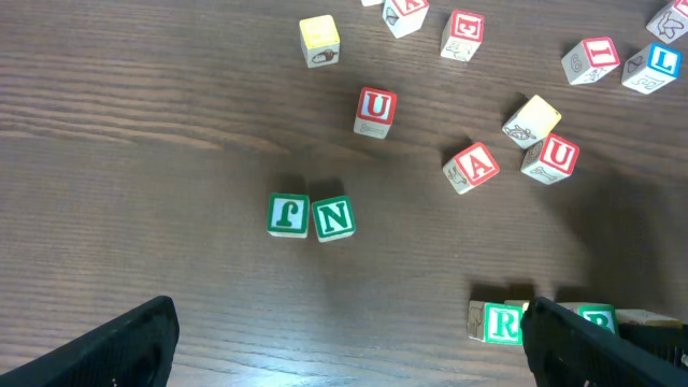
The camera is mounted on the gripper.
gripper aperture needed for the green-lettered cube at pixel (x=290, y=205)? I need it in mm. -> around 29 millimetres
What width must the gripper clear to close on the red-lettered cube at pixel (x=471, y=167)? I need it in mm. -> around 40 millimetres
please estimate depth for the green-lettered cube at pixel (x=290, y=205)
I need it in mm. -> around 268 millimetres
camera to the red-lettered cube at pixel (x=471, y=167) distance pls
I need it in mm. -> around 286 millimetres
